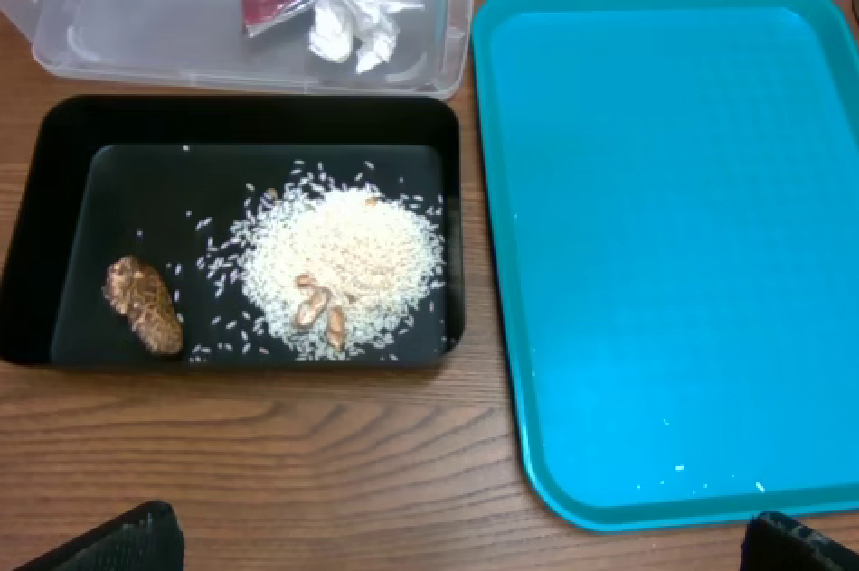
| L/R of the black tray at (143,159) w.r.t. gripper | left |
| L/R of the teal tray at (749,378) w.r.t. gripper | right |
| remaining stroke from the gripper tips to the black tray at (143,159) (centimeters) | 34.9 |
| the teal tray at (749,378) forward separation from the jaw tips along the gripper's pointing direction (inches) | 10.2 |
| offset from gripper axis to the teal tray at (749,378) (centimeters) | 18.6 to the right; 12.6 down |
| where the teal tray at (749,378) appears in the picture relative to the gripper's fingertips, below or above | above |
